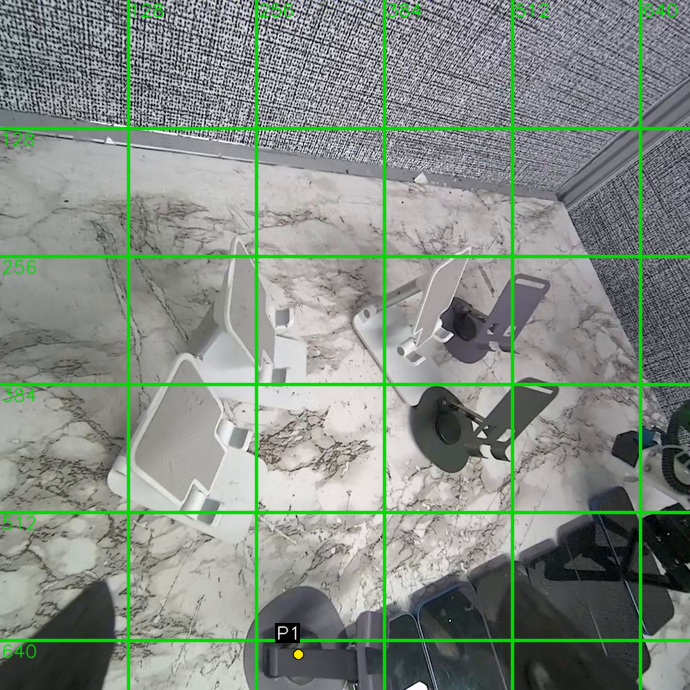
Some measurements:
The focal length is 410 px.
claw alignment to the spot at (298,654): Left: 0.3 cm, down: 20.4 cm
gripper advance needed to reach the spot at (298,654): 11.0 cm
